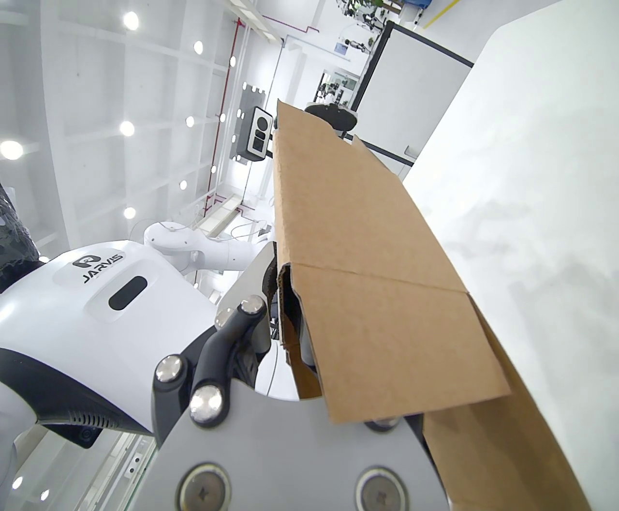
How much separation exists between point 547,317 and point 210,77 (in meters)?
6.763

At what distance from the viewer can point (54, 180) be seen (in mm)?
3000

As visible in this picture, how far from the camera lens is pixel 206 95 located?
206.64 inches

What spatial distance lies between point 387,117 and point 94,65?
4.427 metres

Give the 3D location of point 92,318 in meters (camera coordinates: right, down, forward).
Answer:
(-0.270, 0.091, 0.294)

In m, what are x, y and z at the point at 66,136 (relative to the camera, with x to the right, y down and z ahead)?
(-3.227, -1.564, 3.023)

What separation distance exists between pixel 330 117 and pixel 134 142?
204.45 inches

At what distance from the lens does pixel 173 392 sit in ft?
0.209

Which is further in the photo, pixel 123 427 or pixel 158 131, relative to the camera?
pixel 158 131

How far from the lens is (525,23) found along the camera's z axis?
0.370m

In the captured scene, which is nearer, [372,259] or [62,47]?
[372,259]

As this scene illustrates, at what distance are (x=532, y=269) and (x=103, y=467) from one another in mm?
6102

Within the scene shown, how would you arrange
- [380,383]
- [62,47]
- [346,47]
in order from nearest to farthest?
[380,383] < [62,47] < [346,47]

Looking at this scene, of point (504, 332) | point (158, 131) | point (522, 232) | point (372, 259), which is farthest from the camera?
point (158, 131)

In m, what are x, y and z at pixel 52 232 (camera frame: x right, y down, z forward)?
(-3.723, -0.244, 3.332)

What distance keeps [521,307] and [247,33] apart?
789.7 centimetres

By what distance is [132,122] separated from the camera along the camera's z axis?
12.872 feet

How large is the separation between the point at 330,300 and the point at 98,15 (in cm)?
500.8

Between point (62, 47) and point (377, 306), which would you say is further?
point (62, 47)

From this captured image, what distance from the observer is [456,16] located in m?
2.384

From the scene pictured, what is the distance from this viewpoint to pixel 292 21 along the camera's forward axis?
17.439 feet

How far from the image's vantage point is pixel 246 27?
18.050ft

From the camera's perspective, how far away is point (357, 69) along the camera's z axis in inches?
215.18
